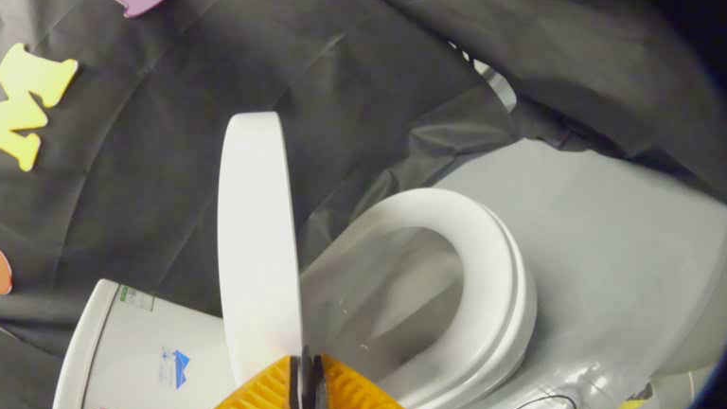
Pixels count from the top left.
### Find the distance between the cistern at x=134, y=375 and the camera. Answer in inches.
10.9 inches

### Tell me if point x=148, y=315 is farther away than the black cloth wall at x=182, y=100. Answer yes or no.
No

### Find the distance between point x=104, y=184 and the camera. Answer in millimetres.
660 millimetres

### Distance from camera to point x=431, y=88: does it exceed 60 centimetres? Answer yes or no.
Yes

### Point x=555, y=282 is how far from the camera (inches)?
18.5 inches

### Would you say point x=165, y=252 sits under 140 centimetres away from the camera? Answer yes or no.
Yes

